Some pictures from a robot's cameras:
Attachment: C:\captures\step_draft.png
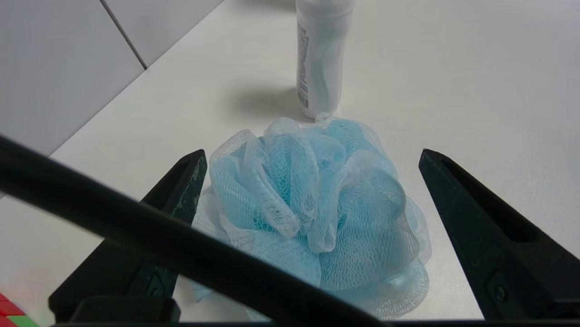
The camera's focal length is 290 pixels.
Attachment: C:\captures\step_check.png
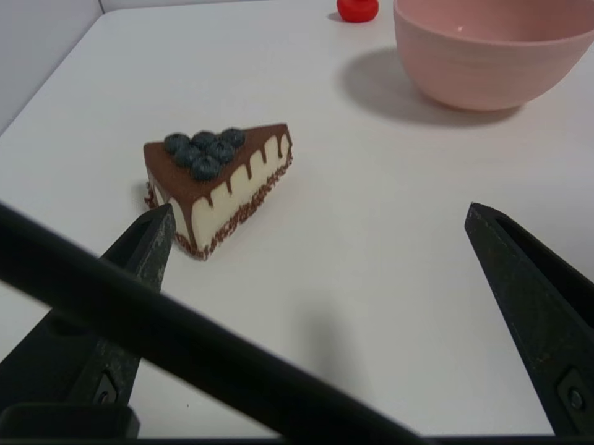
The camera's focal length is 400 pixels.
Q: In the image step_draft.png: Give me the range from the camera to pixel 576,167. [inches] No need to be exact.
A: around 10 inches
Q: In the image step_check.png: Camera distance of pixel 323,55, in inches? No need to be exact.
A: around 17 inches
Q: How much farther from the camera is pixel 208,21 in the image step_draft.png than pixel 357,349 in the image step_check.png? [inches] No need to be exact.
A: 7 inches
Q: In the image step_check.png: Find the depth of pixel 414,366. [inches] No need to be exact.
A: around 7 inches
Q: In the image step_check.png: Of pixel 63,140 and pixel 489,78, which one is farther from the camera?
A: pixel 63,140
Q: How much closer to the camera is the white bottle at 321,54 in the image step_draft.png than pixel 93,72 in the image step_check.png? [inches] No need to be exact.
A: 8 inches
